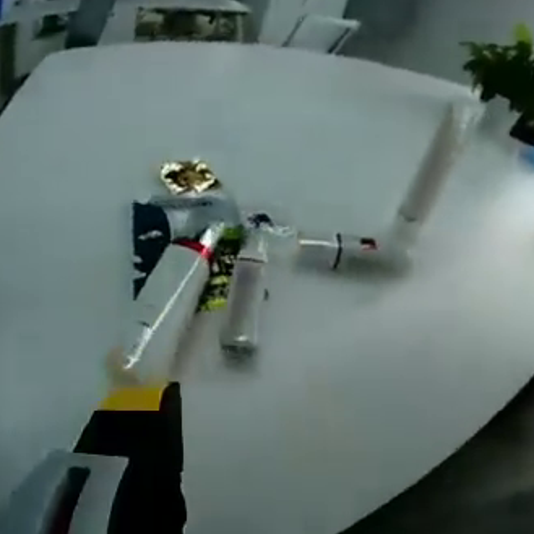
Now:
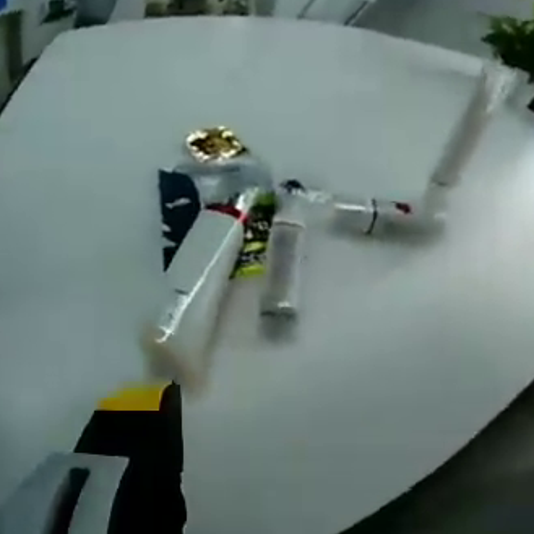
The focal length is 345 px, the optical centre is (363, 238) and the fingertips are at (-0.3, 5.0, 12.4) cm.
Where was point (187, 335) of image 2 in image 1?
[150, 364]
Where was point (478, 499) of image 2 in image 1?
[453, 525]
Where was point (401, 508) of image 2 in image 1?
[377, 530]
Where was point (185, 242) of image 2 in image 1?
[153, 275]
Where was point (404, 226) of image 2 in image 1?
[370, 261]
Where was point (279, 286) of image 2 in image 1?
[240, 321]
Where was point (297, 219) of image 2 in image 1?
[261, 255]
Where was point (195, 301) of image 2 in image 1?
[158, 333]
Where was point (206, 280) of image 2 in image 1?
[169, 313]
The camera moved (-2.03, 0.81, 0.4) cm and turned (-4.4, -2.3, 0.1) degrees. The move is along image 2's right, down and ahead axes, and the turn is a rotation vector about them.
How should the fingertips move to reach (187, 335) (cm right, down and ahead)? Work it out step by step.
Match in image 1: (150, 364)
Lens distortion: too large to triangulate
Depth: about 17.9 cm
Right of the camera: about -10.4 cm
Down from the camera: about 5.7 cm
Offset = (right, down, depth) - fingertips = (-10.4, 5.7, 17.9) - (-0.3, 5.0, 12.4) = (-10.1, 0.7, 5.5) cm
Is that point where the fingertips would close? no
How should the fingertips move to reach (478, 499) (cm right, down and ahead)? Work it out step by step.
Match in image 1: (453, 525)
Lens distortion: too large to triangulate
Depth: about 17.8 cm
Right of the camera: about 7.9 cm
Down from the camera: about 18.1 cm
Offset = (right, down, depth) - fingertips = (7.9, 18.1, 17.8) - (-0.3, 5.0, 12.4) = (8.2, 13.1, 5.4) cm
Is that point where the fingertips would close? no
